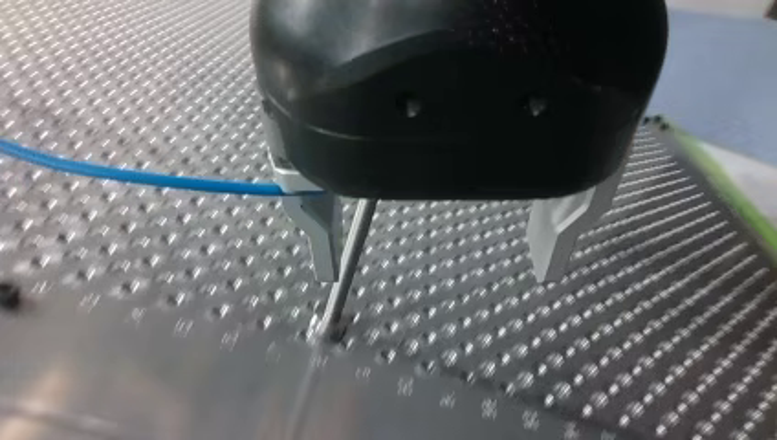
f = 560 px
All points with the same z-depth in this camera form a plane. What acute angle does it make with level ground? 60°
